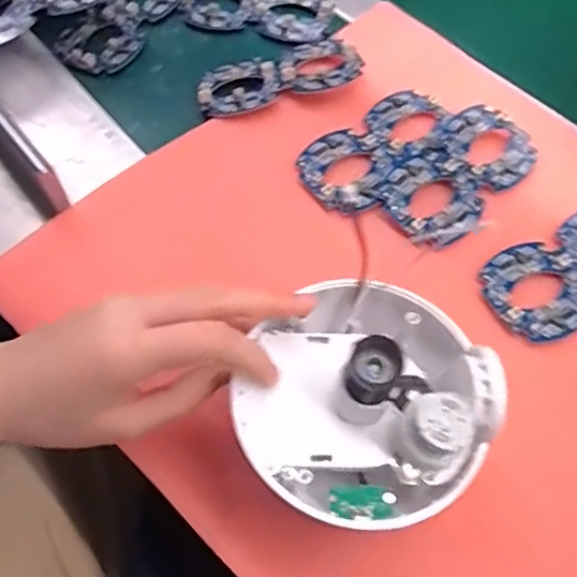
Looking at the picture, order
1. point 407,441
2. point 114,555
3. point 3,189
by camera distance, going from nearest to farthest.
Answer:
1. point 407,441
2. point 3,189
3. point 114,555

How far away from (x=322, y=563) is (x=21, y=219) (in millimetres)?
291

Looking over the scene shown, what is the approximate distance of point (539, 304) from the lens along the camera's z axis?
1.260ft

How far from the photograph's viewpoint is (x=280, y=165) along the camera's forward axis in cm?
42.6

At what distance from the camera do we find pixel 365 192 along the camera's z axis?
42.0 centimetres

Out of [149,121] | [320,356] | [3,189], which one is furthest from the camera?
[149,121]

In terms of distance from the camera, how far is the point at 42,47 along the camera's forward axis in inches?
18.23

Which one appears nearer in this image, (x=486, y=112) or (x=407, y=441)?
(x=407, y=441)

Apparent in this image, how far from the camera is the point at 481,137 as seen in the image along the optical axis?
0.440 m

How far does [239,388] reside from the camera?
0.929ft

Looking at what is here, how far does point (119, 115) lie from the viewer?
0.468 m

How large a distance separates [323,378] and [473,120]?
0.828ft

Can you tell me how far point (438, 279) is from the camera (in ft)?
1.292

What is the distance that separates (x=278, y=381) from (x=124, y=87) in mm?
302

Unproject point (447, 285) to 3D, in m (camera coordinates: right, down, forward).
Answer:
(0.103, -0.002, 0.392)

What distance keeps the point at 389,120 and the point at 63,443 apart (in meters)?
0.315

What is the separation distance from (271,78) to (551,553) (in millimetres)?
370

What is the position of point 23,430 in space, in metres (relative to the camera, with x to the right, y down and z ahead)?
(-0.124, 0.066, 0.284)

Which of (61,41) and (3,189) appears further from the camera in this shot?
(61,41)

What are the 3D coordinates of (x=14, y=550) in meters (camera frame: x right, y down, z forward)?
(-0.225, 0.215, 0.498)

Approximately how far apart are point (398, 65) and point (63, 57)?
0.265 metres

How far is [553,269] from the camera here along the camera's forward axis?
1.299 ft
